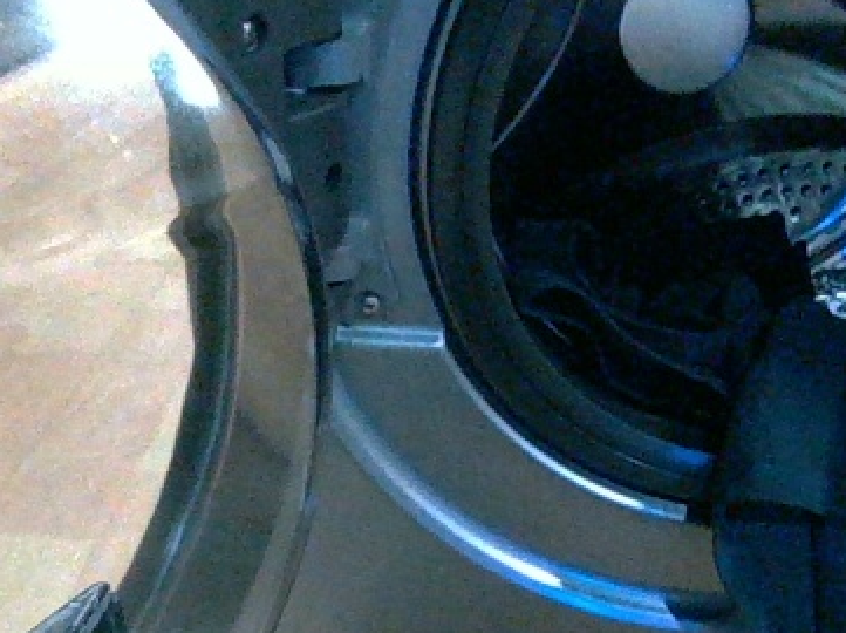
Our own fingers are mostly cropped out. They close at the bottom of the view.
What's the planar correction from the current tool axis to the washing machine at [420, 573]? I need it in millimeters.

Move 2 mm to the left and 252 mm down.

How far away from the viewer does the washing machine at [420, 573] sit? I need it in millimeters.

The depth is 522 mm.

